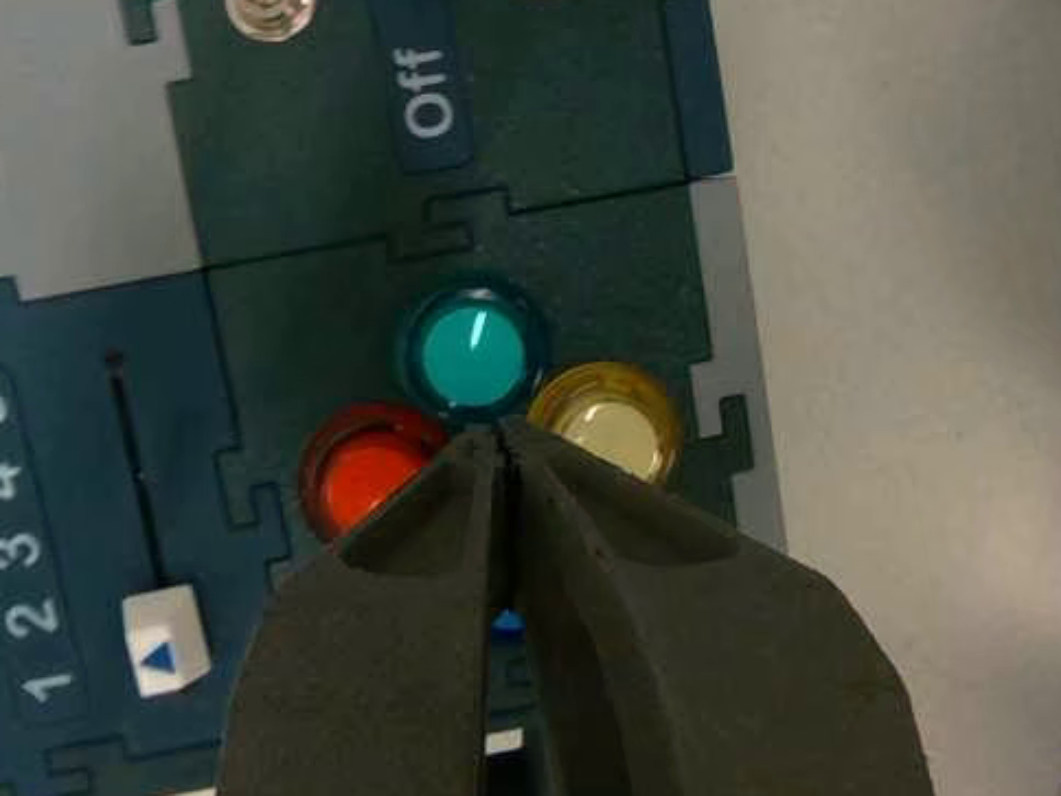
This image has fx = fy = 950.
### What is the true 3D distance from the red button located at 378,444 to the green button located at 474,351?
26 mm

### the green button located at 474,351, width
21 mm

### How far from the camera would you say the red button located at 378,444 is?
187 mm

